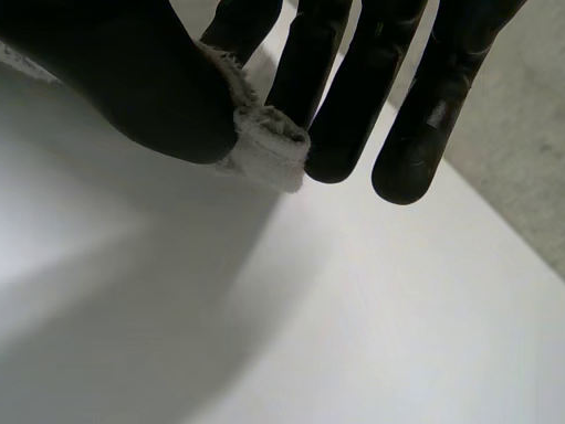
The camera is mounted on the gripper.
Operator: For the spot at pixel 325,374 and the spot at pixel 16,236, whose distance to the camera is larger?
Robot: spot at pixel 325,374
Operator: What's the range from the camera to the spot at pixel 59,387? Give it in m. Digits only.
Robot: 0.159
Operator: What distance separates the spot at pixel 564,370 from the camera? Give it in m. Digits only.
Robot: 0.440
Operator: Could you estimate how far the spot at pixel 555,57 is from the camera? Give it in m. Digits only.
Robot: 0.554
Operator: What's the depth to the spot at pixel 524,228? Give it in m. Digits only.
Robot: 0.637
